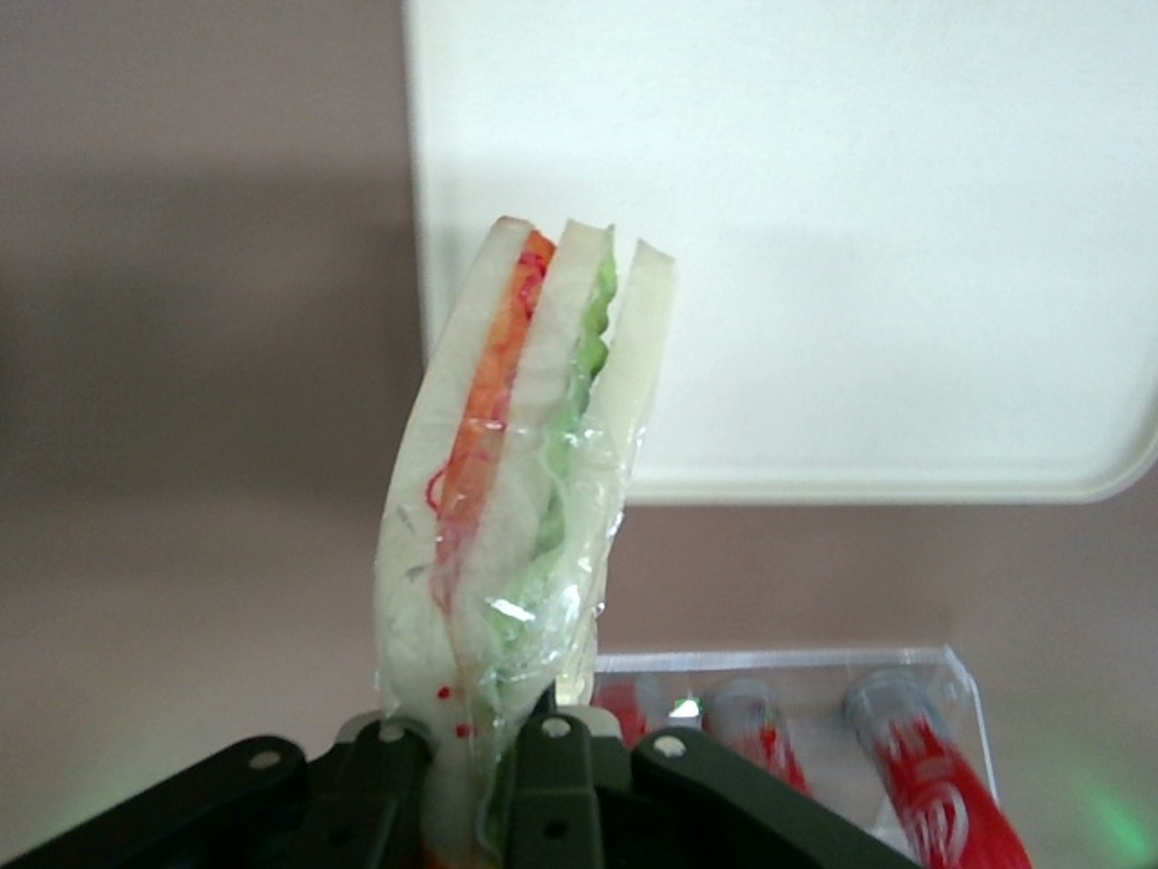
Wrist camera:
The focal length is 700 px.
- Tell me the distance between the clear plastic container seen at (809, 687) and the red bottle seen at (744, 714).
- 4.7 cm.
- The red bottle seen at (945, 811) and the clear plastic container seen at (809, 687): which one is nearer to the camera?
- The red bottle.
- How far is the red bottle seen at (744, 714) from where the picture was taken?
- 43.8 cm.
